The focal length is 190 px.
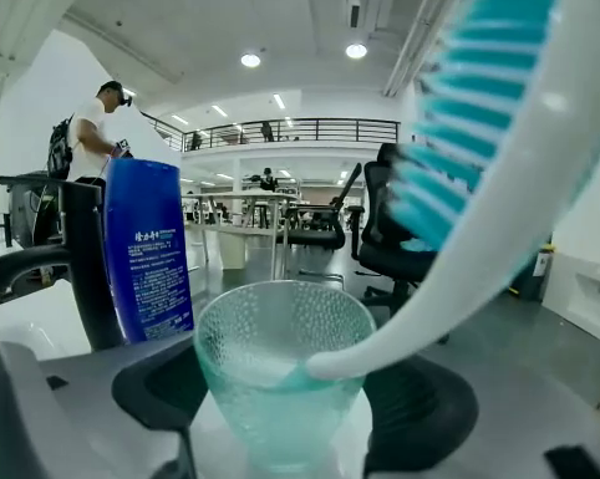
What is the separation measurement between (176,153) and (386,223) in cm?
496.8

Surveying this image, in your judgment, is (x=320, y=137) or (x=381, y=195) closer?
(x=381, y=195)

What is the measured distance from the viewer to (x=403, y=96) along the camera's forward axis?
169.66 inches

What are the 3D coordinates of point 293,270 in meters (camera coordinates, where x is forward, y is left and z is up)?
(1.888, 0.068, -0.317)

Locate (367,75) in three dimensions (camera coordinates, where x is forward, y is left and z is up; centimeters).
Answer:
(434.3, -205.9, 482.5)

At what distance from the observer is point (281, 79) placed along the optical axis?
4.716 m

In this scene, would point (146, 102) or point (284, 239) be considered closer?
point (284, 239)

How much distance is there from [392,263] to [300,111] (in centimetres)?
609.9

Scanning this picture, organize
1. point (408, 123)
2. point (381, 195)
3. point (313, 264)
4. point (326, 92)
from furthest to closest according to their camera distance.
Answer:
point (326, 92) > point (408, 123) > point (313, 264) > point (381, 195)

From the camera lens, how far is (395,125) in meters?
4.886

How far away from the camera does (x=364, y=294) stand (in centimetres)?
136.1

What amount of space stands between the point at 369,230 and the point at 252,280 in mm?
1020

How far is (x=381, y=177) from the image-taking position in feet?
3.783

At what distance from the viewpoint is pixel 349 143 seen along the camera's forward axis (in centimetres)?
498.3

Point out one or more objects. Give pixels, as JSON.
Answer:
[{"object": "blue bottle", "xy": [147, 248]}, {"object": "cup", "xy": [283, 373]}, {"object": "toothbrush", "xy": [477, 187]}]

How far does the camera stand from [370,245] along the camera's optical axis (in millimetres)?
1050

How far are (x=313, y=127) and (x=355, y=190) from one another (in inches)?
137.30

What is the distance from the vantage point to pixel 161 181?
100 mm
